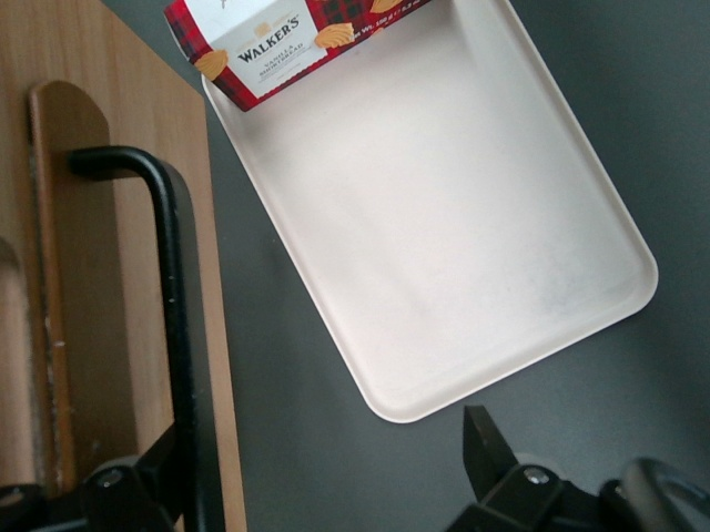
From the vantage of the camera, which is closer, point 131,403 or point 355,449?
point 131,403

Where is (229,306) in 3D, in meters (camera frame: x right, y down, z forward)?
(-0.123, 0.038, 0.400)

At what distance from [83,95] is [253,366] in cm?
29.7

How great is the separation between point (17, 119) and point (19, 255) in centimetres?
3.9

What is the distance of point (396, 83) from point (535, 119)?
0.411 feet

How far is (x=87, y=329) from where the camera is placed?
0.128 meters

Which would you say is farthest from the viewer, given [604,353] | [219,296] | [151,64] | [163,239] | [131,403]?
[604,353]

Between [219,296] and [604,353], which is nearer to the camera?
[219,296]

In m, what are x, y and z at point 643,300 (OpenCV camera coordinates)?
(0.240, 0.029, 0.358)

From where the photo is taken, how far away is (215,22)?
0.289 m

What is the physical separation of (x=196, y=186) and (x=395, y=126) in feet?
0.707

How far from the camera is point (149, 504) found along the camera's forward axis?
0.081 meters

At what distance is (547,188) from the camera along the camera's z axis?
0.368 metres

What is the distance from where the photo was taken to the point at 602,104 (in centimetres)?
36.4

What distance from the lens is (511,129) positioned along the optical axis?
371 millimetres

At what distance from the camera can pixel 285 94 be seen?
15.35 inches

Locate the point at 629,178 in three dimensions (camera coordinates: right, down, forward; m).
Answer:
(0.230, -0.075, 0.363)

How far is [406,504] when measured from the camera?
0.384 m

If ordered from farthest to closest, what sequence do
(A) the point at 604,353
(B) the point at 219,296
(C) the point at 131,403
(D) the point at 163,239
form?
(A) the point at 604,353, (B) the point at 219,296, (C) the point at 131,403, (D) the point at 163,239

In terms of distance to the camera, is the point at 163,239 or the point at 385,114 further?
the point at 385,114

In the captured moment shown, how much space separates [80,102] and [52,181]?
0.035m

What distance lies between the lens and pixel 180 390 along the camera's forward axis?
11.7 cm

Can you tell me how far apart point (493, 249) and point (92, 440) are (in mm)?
323
